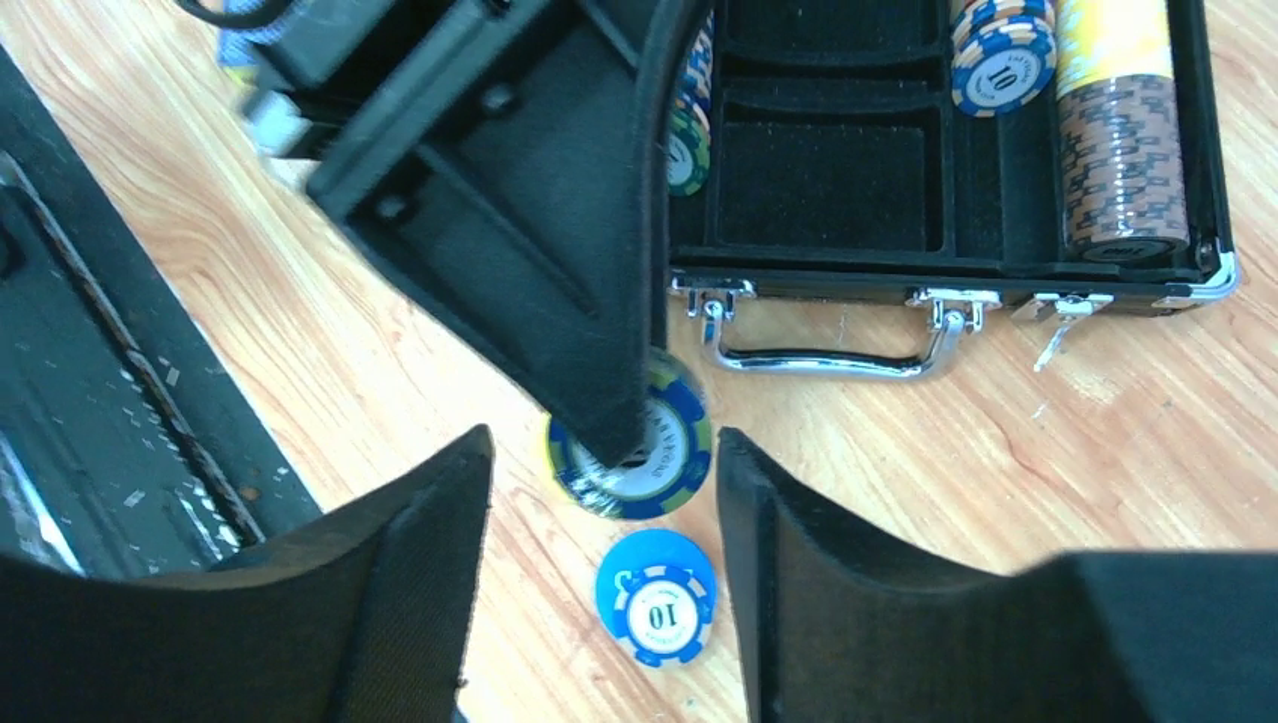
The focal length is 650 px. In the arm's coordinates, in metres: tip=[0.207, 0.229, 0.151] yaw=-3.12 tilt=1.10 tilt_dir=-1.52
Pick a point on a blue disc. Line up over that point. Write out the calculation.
Blue disc: at (650, 549)
Going straight down, the gripper lands at: (607, 442)
Offset right in the image: about 0.004 m
Offset up in the image: about -0.030 m
Image right, in the arm's axes = (cos(yaw), sin(yaw)) = (cos(-3.12), sin(-3.12)) = (-1.000, -0.022)
Image up, in the arm's axes = (-sin(yaw), cos(yaw)) = (0.022, -1.000)
Move = offset right * image right + offset up * image up = 0.004 * (-1.000, -0.022) + (-0.030) * (0.022, -1.000) = (-0.005, 0.030) m
Goal = tip + move = (0.207, 0.229) + (-0.005, 0.030) = (0.202, 0.259) m
Distance to move = sqrt((-0.005)^2 + 0.030^2) = 0.030 m
Lined up to begin with (within 0.02 m)? 0.030 >= 0.02, so no
